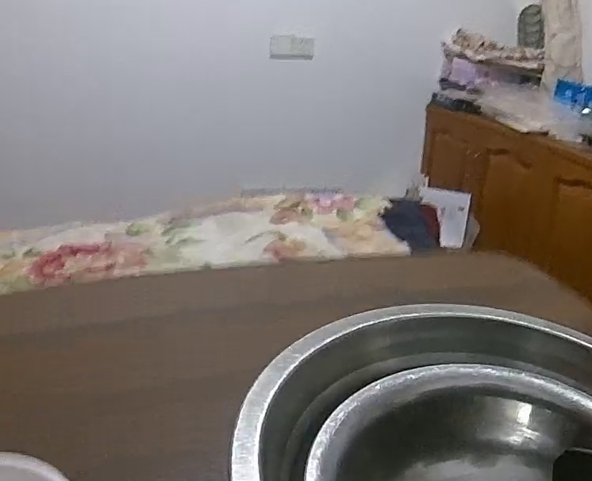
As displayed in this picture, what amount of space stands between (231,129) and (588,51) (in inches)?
53.36

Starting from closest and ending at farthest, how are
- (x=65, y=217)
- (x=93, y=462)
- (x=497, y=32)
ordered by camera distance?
(x=93, y=462), (x=65, y=217), (x=497, y=32)

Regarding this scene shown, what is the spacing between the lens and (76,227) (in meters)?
1.371

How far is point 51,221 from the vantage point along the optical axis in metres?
2.041

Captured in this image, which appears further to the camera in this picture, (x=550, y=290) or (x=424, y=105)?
(x=424, y=105)

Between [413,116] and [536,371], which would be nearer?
[536,371]

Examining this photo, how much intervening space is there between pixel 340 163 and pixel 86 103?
3.239 ft

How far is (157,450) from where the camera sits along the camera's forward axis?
0.816 feet

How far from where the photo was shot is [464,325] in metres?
0.202

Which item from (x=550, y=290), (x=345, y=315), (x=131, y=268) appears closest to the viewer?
(x=345, y=315)

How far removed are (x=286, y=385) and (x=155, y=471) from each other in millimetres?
105

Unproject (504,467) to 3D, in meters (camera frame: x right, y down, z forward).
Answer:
(0.074, 0.077, 0.187)

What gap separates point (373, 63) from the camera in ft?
7.272

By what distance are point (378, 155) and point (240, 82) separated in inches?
24.93

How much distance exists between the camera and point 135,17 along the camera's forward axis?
1915 millimetres

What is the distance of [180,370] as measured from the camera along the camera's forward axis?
315 mm

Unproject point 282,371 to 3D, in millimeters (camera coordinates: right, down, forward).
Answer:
(-4, 38, 170)

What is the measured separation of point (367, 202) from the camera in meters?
1.530

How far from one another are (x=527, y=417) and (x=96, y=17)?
6.668 feet

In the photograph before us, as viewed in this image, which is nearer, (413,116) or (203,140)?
(203,140)

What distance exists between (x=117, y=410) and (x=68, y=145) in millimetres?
1903

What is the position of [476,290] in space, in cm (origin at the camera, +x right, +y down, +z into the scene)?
(13.8, 3.6, 43.9)

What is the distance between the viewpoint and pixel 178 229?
1.356 metres
